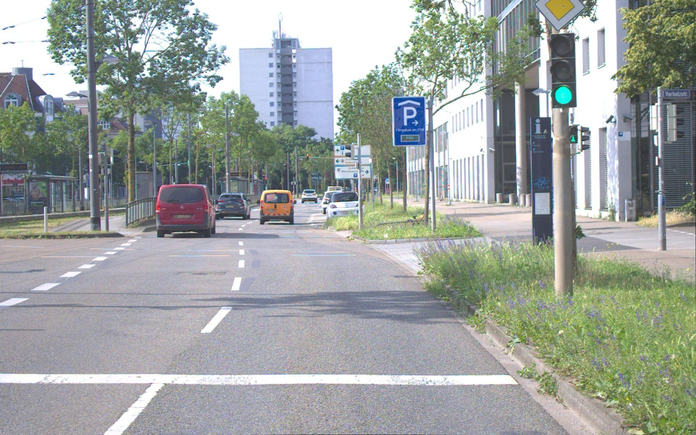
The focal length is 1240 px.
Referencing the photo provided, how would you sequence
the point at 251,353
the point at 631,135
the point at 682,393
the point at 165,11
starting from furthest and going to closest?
1. the point at 165,11
2. the point at 631,135
3. the point at 251,353
4. the point at 682,393

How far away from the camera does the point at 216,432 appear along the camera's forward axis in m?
7.97

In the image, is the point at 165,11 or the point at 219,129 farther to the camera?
the point at 219,129

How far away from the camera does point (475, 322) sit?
14.6 metres

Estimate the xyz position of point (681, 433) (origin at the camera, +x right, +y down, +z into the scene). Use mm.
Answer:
(1842, 1198, 6818)

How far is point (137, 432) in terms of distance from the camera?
8.06m

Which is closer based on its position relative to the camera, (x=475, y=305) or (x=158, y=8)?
(x=475, y=305)

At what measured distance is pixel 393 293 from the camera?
18.8 meters

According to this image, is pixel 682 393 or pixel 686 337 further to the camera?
pixel 686 337

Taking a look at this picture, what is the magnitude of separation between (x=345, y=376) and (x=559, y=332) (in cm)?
185

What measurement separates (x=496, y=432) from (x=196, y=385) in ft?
9.28

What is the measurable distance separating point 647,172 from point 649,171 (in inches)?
7.6

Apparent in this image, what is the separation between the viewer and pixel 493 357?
11.6 meters

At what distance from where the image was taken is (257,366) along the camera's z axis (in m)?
11.0

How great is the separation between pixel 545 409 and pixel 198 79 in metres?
50.6

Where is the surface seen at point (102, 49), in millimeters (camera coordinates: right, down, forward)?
(-10123, -6742, 51610)

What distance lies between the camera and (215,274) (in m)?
22.9

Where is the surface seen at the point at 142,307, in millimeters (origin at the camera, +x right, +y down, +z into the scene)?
(-2707, 1258, 16563)

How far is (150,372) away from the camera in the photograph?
10546 millimetres

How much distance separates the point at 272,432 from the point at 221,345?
4.59 meters

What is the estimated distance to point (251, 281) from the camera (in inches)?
831

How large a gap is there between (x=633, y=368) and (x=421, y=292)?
10.5 m

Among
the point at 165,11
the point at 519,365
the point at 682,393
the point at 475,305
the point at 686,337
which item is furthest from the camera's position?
the point at 165,11
